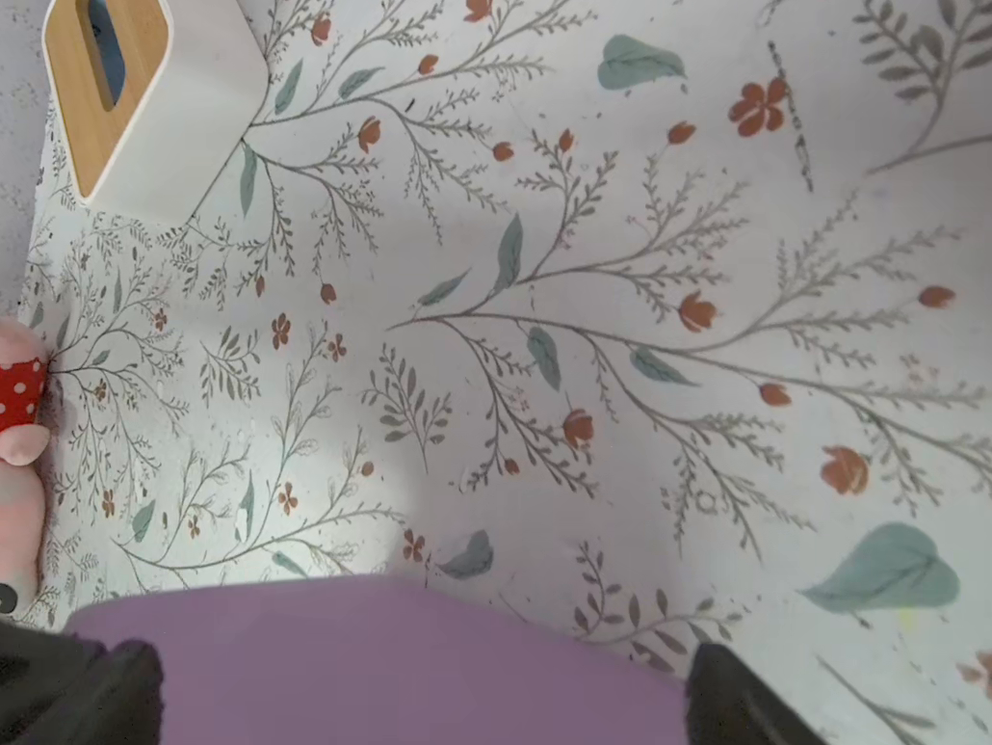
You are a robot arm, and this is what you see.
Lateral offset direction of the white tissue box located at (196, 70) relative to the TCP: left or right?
left

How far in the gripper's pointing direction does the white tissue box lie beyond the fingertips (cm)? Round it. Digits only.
29

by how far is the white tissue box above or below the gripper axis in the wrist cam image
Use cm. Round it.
up 4

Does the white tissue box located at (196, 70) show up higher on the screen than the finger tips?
yes

